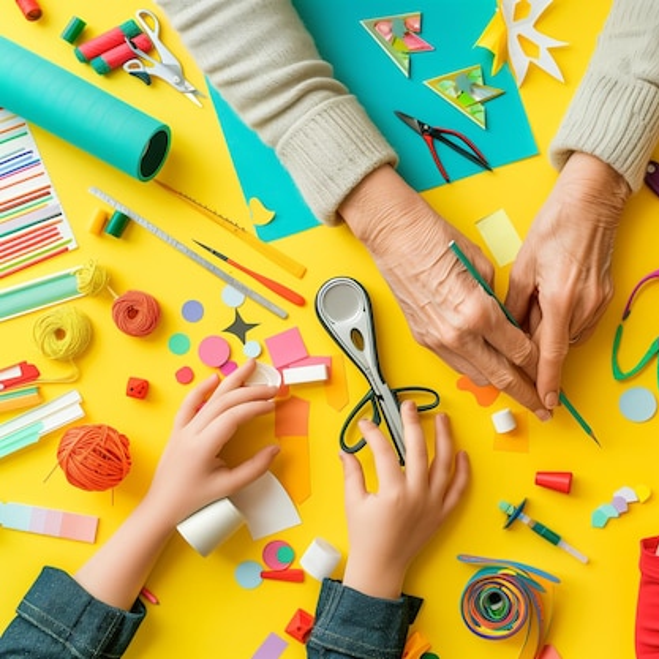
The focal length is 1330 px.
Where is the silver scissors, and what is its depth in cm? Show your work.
Pixel: (364, 354)
Opposite edges: (332, 278), (403, 463)
Size in pixels = √((403 − 332)² + (463 − 278)²) = 198 px
Actual size ≈ 15.8 cm
Distance from the camera = focal length × actual size ÷ size in pixels = 1330 × 15.8 ÷ 198 = 106.1 cm
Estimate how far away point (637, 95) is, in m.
1.023
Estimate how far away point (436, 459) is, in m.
1.060
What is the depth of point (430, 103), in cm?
108.2
